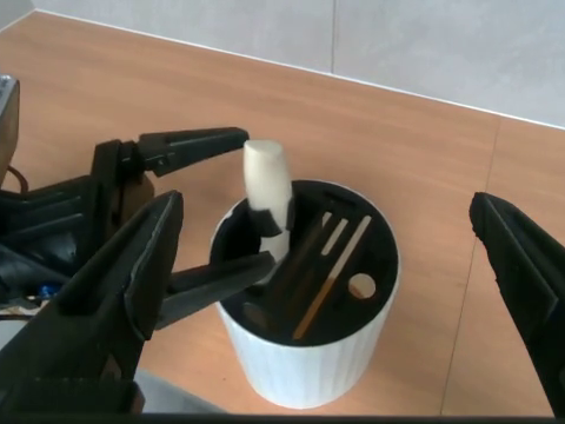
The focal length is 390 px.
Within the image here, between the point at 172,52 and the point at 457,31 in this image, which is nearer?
the point at 457,31

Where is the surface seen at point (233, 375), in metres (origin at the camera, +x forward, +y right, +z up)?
(0.455, -0.057, -0.191)

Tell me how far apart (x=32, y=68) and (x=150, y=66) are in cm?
27.4

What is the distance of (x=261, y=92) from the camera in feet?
2.600

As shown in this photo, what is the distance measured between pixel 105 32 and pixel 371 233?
94.5 cm

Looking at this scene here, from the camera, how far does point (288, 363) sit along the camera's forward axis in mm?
300

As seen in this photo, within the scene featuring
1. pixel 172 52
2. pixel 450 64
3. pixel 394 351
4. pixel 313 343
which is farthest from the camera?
pixel 172 52

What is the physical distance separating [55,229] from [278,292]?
15.3 cm

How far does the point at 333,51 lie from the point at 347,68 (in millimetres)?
44

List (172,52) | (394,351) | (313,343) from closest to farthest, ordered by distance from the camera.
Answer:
(313,343), (394,351), (172,52)

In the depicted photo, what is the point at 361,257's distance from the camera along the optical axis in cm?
30.7

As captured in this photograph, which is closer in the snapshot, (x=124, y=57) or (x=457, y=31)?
(x=457, y=31)

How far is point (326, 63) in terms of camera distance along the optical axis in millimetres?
764

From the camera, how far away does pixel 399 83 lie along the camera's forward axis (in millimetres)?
727

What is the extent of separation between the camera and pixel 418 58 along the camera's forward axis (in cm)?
67.3

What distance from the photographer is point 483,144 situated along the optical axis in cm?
65.2

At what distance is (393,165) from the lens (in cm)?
64.0

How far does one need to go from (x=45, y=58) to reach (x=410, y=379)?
1002 millimetres

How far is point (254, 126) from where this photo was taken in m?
0.724

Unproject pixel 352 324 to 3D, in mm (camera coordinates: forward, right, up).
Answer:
(279, 51, -82)

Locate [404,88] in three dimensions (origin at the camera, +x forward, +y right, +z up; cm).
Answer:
(73.3, 23.6, 23.9)

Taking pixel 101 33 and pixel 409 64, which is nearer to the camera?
pixel 409 64

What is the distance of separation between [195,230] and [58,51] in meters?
0.662
